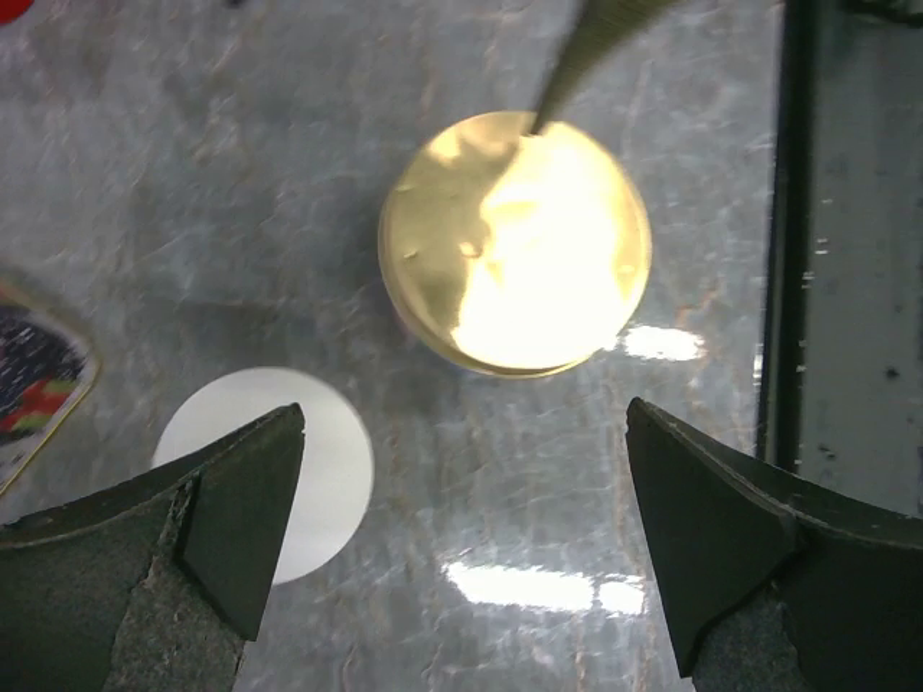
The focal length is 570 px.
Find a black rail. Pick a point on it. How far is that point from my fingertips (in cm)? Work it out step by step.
Where the fingertips would meet: at (464, 418), depth ≈ 14.9 cm
Black rail: at (791, 216), depth ≈ 26.9 cm
Forward = object depth - fingertip depth = 26.9 - 14.9 = 12.0 cm
Right of the fingertips ≈ 15.5 cm
Down from the fingertips ≈ -8.1 cm
Distance = sqrt(forward^2 + right^2 + down^2) = sqrt(12.0^2 + 15.5^2 + (-8.1)^2) = 21.2 cm
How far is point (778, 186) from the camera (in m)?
0.270
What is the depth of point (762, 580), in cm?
8.0
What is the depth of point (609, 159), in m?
0.177
